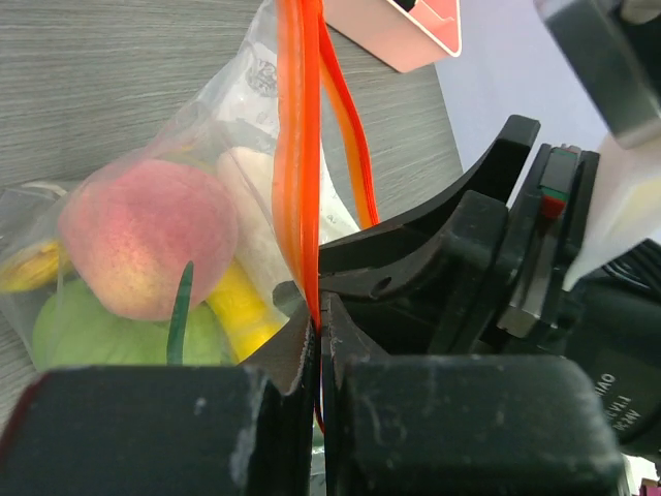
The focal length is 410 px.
What distance separates pixel x=475, y=186 from the camera in cm?
~14.2 centimeters
is pixel x=478, y=88 behind pixel x=151, y=100 depth-wise
yes
Less than 100 centimeters between the lens and pixel x=523, y=88?
yes
Range to pixel x=163, y=28 in cm?
~32.9 centimeters
the depth at pixel x=431, y=199 in cm?
~16.2 centimeters
Tell me the distance between pixel x=151, y=100 and pixel x=163, y=28. In cm, please.
~6.6 centimeters
How far into the scene is pixel x=342, y=190, counting from the camera in cm?
~46.0 centimeters
I want to know how far pixel x=523, y=88 is from pixel x=342, y=190. In cm, please.
~37.1 centimeters
